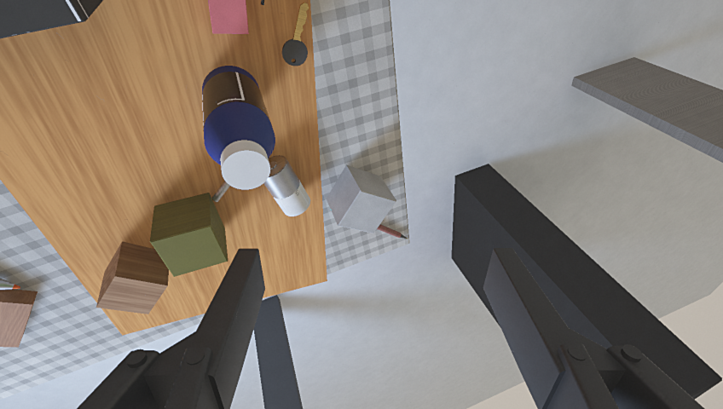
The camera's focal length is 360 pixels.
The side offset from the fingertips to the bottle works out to eight centimetres left.
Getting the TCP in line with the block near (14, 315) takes thirty-six centimetres left and nineteen centimetres down.
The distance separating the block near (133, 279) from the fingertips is thirty-one centimetres.
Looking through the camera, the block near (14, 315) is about thirty-seven centimetres away.
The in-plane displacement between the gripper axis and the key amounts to six centimetres left and six centimetres up.
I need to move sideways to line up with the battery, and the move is eight centimetres left.
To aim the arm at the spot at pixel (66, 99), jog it twenty-three centimetres left and two centimetres up.
